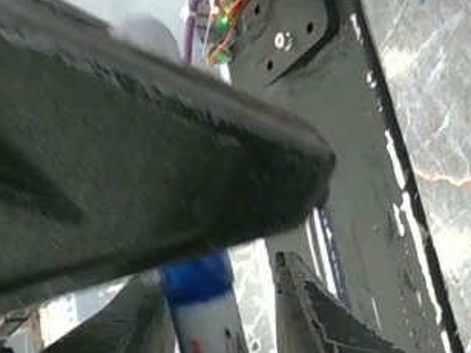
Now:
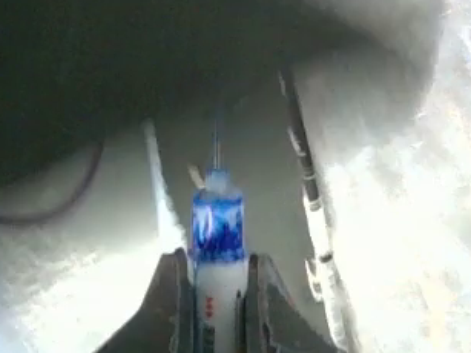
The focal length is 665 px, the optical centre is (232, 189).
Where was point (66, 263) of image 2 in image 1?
hidden
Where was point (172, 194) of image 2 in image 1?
hidden
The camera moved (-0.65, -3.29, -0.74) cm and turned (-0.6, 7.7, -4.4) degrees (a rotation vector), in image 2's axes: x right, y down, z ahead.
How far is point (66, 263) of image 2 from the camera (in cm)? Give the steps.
In image 1: hidden, so can't triangulate
Depth ≈ 51.4 cm
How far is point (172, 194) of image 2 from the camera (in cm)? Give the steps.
In image 1: hidden, so can't triangulate
Depth ≈ 41.3 cm
